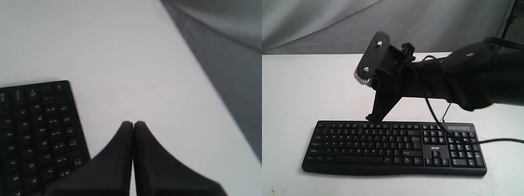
1. How far should you strafe to line up with the keyboard @ column 36, row 131? I need it in inches. Use signs: + is left.
5.1
2. Moving forward 2.5 inches along where it's aimed, does the hand stay short of the keyboard @ column 36, row 131? Return a boolean.
True
